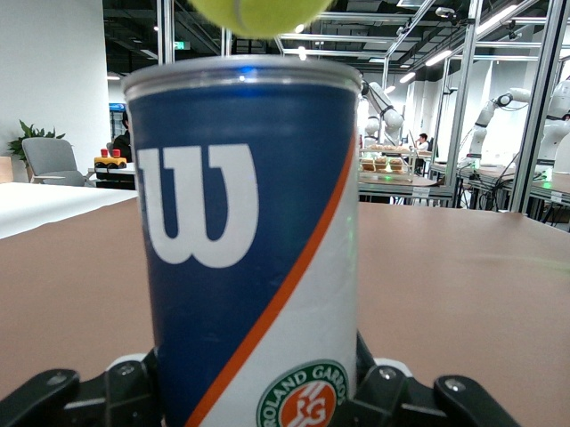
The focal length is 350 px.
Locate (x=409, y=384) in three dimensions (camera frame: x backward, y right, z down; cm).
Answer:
(-11.1, 3.9, 5.4)

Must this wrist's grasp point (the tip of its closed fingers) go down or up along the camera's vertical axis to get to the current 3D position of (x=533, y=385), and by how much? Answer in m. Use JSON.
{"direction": "down", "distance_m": 0.083}

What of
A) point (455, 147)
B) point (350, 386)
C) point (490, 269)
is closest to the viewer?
point (350, 386)

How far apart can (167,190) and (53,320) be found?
0.364m

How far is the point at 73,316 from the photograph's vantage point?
1.206 feet

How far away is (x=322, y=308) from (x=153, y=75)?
0.073m

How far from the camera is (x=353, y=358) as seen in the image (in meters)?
0.110

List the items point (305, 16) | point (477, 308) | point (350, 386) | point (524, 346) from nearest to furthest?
point (350, 386)
point (305, 16)
point (524, 346)
point (477, 308)

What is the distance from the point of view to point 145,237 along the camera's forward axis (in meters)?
0.097

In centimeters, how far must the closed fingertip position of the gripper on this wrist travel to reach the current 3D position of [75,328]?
27.7

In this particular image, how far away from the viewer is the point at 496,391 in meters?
0.286

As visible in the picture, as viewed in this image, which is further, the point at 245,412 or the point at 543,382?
the point at 543,382

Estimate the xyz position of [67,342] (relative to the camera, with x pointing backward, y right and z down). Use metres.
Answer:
(-0.321, -0.207, 0.118)

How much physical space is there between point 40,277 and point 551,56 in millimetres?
1344

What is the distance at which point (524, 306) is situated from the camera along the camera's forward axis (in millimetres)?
445

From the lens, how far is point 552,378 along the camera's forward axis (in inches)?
12.09

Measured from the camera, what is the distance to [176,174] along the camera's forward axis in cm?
8.5

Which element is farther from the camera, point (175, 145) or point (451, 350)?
point (451, 350)

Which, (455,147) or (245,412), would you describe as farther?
(455,147)

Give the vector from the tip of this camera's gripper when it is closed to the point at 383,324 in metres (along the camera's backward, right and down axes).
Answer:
(-0.222, 0.118, 0.058)

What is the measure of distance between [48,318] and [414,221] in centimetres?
80.2

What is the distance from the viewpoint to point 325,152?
0.088 meters

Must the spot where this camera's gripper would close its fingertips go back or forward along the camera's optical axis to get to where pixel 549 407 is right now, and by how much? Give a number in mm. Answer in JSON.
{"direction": "forward", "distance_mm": 107}

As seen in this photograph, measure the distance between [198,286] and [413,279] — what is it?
0.481 metres

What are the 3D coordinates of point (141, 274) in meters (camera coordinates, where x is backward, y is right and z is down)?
(-0.485, -0.207, 0.081)

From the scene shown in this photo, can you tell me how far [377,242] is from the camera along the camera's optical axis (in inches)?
27.31

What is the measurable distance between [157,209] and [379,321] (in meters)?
0.352
